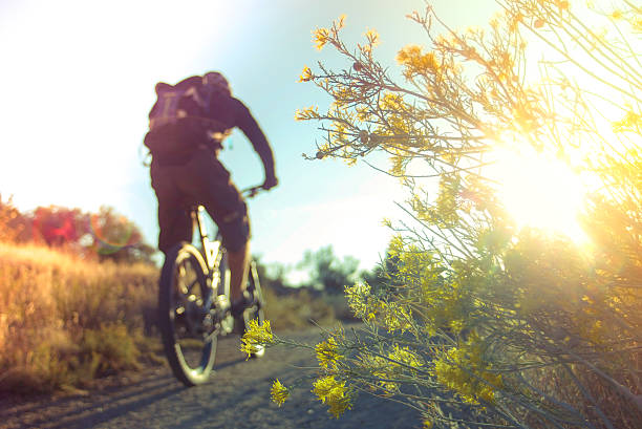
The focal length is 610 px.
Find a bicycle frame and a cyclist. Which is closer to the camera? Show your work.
Bicycle frame: at (210, 251), depth ≈ 349.3 cm
Cyclist: at (206, 170), depth ≈ 306.4 cm
Compare the depths: 306.4 < 349.3
Closer: cyclist
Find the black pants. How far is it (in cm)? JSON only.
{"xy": [198, 192], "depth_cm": 310.8}
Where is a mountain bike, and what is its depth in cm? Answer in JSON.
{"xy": [200, 302], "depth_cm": 325.0}
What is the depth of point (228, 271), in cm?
355.9
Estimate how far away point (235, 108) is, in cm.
328.1
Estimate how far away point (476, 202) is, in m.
1.717
